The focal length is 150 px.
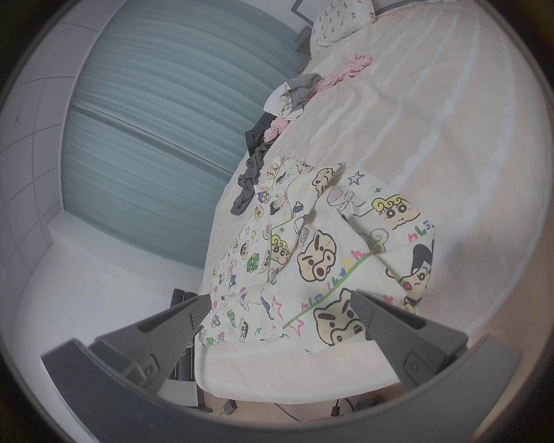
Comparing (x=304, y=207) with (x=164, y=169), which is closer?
(x=304, y=207)

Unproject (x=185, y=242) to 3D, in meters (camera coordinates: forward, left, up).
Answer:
(1.958, 1.319, -0.304)

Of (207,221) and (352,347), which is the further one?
(207,221)

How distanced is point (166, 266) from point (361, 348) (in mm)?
2544

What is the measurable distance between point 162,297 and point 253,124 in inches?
94.94

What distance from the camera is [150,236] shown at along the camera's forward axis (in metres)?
1.720

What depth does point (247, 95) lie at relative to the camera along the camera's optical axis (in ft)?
3.839

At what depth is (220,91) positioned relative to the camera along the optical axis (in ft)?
3.569

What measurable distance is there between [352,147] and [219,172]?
5.212 feet

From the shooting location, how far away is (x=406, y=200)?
0.116 meters

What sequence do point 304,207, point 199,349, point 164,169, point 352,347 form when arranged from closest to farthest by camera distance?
1. point 352,347
2. point 304,207
3. point 199,349
4. point 164,169

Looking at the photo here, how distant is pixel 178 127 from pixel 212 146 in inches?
16.35

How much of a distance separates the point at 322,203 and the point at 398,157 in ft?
0.370

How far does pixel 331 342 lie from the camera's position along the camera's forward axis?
0.315 feet

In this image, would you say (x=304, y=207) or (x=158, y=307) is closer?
(x=304, y=207)

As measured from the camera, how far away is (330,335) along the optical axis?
9.9 centimetres

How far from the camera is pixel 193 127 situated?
3.991 ft

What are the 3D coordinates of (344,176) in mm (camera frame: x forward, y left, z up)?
(197, -96, 65)

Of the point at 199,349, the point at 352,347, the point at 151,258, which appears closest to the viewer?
the point at 352,347

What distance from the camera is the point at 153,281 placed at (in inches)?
63.59

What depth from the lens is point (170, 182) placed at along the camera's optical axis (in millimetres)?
1468

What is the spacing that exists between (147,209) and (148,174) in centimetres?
48.0

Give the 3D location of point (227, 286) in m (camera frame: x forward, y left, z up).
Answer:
(0.417, 0.149, -0.196)
